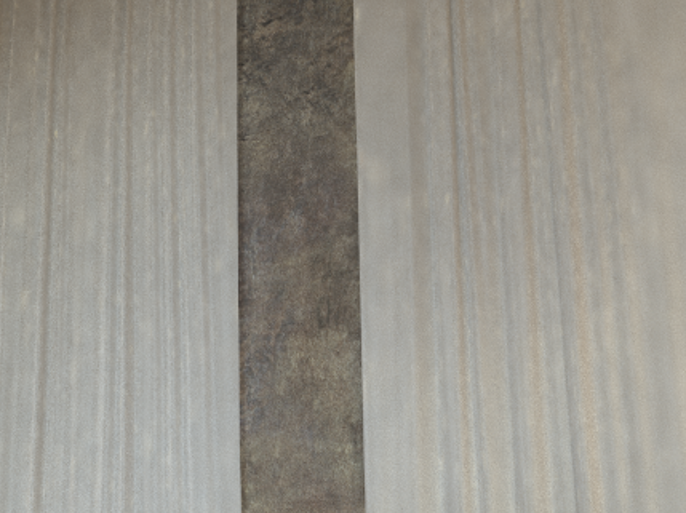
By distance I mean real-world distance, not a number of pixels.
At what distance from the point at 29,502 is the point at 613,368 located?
426cm

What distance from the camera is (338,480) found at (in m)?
9.65

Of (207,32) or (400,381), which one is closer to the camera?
(400,381)

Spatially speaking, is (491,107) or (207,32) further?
(207,32)

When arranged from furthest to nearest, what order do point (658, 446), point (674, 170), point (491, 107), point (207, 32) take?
point (207, 32), point (491, 107), point (674, 170), point (658, 446)

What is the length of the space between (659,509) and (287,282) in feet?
10.5

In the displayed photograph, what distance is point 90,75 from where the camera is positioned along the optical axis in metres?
11.4

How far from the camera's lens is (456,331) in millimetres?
9564

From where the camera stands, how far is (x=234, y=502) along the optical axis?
967 cm

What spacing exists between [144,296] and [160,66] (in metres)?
1.94

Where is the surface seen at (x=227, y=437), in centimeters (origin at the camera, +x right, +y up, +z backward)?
(-82, -128, -986)

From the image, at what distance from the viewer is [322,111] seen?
10.8 m

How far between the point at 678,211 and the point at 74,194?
4.62 m

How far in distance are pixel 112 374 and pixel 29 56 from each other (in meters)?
2.98

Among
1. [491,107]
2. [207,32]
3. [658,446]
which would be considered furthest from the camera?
[207,32]

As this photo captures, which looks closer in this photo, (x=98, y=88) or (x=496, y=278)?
(x=496, y=278)

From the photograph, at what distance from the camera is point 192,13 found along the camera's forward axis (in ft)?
37.2

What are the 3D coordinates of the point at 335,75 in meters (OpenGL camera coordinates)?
(-0.06, 1.37, -10.90)

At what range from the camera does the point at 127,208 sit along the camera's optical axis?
10790 millimetres

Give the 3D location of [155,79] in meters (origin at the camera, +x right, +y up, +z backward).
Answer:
(-1.48, 1.39, -11.19)

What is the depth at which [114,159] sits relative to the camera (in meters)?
11.0

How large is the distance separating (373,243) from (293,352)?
971mm

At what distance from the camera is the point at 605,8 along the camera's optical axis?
1020 centimetres
